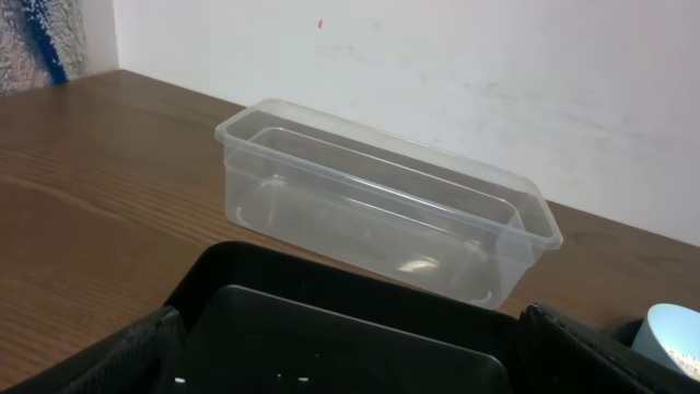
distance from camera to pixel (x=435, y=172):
0.410 m
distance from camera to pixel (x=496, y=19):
0.495 m
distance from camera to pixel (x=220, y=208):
0.382 m
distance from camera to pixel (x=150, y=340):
0.080 m
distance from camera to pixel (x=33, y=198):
0.329 m
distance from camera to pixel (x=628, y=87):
0.504 m
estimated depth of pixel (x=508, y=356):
0.290 m
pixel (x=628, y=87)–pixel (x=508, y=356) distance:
0.448 m
